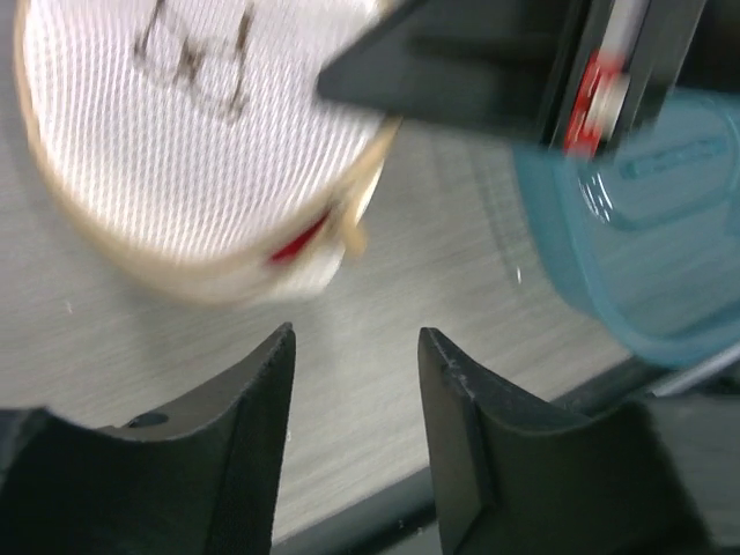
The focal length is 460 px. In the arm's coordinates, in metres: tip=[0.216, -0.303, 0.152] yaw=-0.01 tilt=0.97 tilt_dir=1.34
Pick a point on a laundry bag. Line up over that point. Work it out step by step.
Laundry bag: pixel (186, 143)
Where the gripper would land: (295, 323)
Offset right in the picture ~ -0.058 m
Offset up in the picture ~ 0.071 m
Picture right, in the arm's axes = (cos(yaw), sin(yaw)) = (cos(-0.01), sin(-0.01)) = (1.000, -0.010)
Picture up, in the arm's axes = (-sin(yaw), cos(yaw)) = (0.010, 1.000)
Move = offset right * picture right + offset up * picture up = -0.058 * (1.000, -0.010) + 0.071 * (0.010, 1.000) = (-0.057, 0.072) m
Target = tip + move = (0.216, -0.303) + (-0.057, 0.072) = (0.159, -0.231) m
Length of the move = sqrt((-0.057)**2 + 0.072**2) = 0.092 m
Lined up before moving (within 0.02 m)? 0.092 >= 0.02, so no
